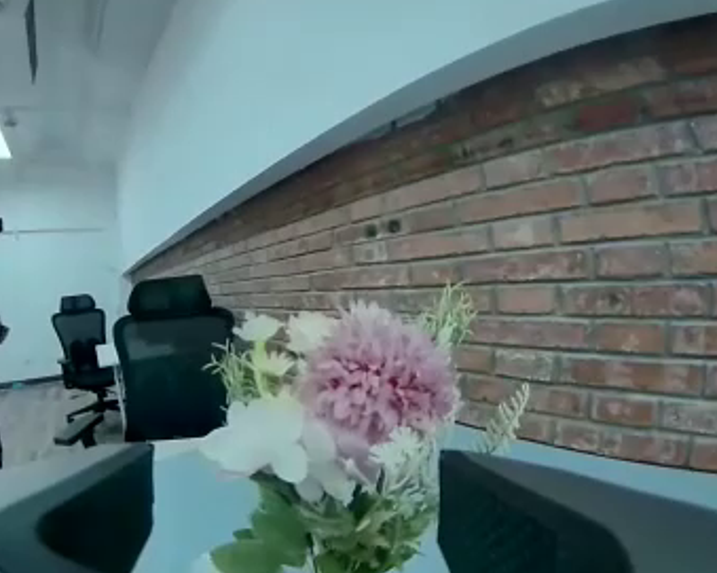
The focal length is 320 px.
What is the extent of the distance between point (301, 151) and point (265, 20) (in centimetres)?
52.7

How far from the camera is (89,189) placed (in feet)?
10.415

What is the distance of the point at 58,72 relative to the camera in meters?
1.754

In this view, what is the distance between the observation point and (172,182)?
1.566 m

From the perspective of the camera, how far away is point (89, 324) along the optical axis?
2.208m

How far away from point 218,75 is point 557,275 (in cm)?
134.3

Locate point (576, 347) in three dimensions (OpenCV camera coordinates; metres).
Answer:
(0.378, 0.100, 0.511)

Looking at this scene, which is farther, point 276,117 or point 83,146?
point 83,146

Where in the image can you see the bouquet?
[335, 402]

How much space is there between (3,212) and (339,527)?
196.82 inches

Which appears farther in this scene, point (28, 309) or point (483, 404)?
point (28, 309)

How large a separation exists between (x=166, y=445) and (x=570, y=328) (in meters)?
1.292

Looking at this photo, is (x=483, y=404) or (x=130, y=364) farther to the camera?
(x=130, y=364)

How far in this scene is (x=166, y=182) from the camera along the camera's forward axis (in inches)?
65.17

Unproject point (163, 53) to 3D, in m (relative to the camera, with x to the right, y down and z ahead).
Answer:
(-1.311, -1.709, 1.731)

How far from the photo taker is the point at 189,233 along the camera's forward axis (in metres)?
1.679

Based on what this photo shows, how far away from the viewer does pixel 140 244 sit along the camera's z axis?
2324mm

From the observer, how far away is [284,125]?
2.633ft
